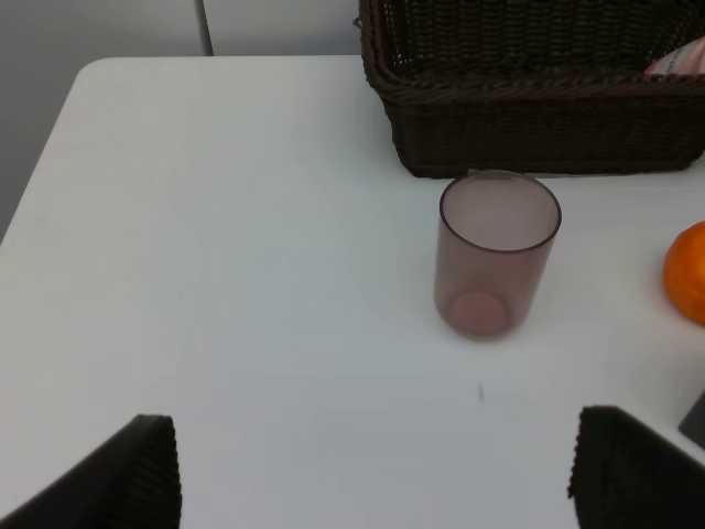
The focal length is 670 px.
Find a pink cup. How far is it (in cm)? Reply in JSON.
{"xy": [496, 254], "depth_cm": 36.3}
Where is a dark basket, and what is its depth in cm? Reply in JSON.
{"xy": [529, 132], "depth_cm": 49.2}
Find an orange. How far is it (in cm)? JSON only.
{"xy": [689, 270], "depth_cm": 43.0}
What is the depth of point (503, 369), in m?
0.424
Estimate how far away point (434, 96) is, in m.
0.453
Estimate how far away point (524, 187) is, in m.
0.396
